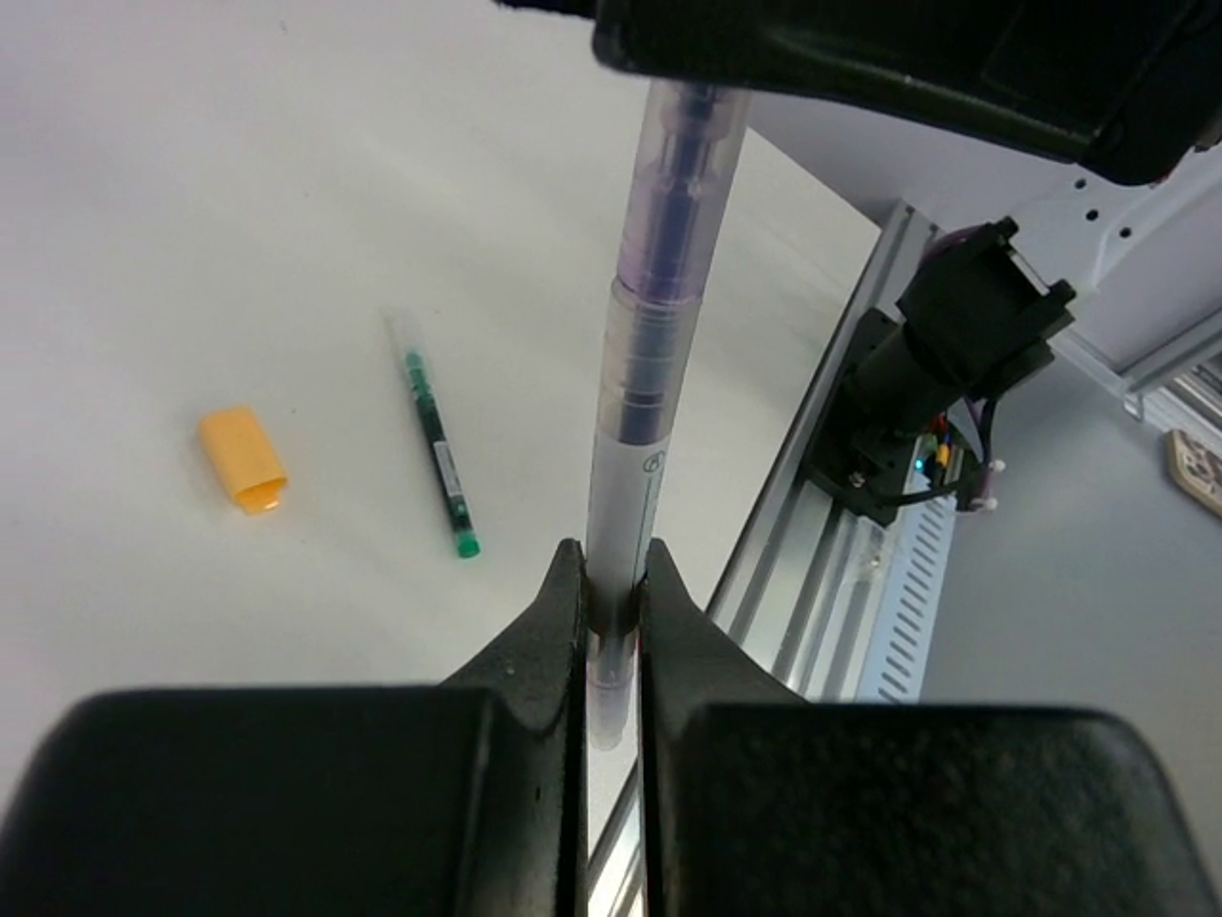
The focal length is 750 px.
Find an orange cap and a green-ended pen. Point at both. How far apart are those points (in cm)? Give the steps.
Orange cap: at (239, 449), depth ≈ 31.0 cm
Green-ended pen: at (409, 352), depth ≈ 39.0 cm
Offset across the image ≈ 7.1 cm
Depth offset = 39.0 − 31.0 = 8.0 cm
Distance = √(offset across the image² + depth offset²) = √(7.1² + 8.0²) = 10.7 cm
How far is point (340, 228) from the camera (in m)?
0.415
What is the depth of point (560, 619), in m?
0.100
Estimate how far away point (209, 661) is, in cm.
28.0
